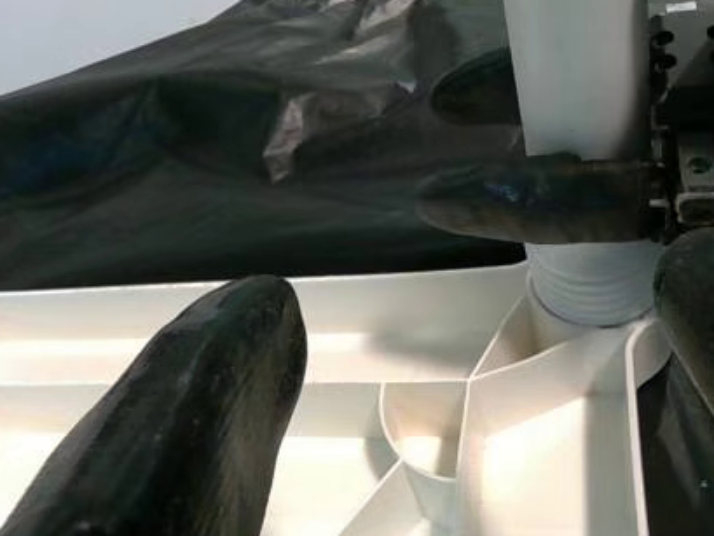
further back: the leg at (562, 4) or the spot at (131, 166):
spot at (131, 166)
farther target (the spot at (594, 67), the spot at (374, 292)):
spot at (374, 292)
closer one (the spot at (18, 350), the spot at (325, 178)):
spot at (18, 350)
